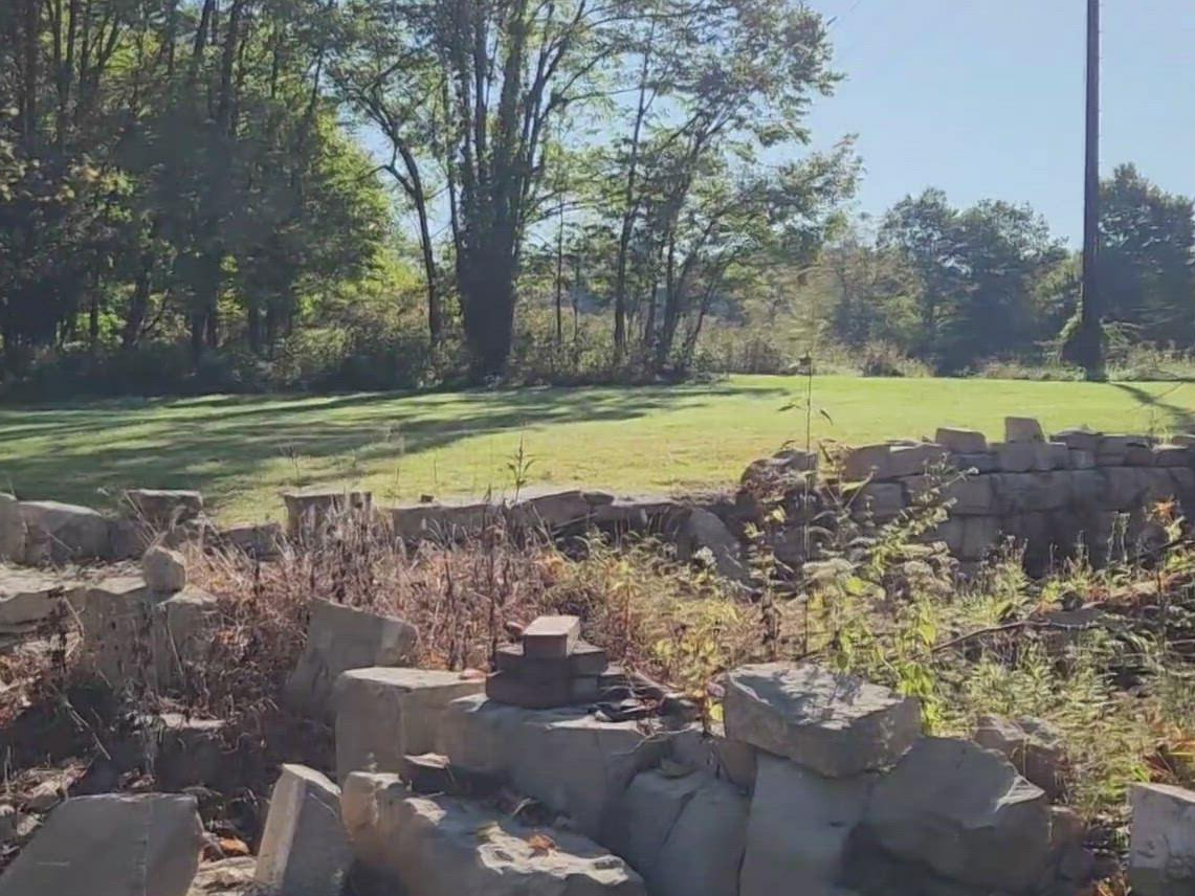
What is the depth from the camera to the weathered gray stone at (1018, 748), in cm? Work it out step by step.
Edge pixels: (977, 719), (1066, 786)
Real size parallel to the image plane ≈ 25.6 cm
Apparent size = sqrt((1066 - 977)^2 + (786 - 719)^2) = 111 px
Focal length ≈ 1570 px
Depth = focal length * real size / apparent size = 1570 * 25.6 / 111 = 362.1 cm
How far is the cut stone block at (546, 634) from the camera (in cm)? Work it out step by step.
Edge pixels: (520, 637), (579, 637)
Real size parallel to the image plane ≈ 16.2 cm
Apparent size = 579 - 520 = 59 px
Depth = focal length * real size / apparent size = 1570 * 16.2 / 59 = 431.1 cm
